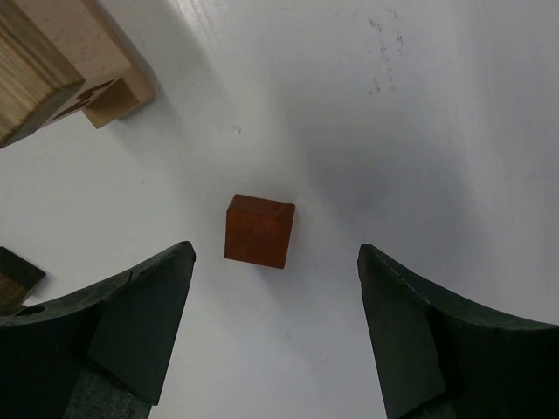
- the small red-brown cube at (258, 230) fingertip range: 14 mm
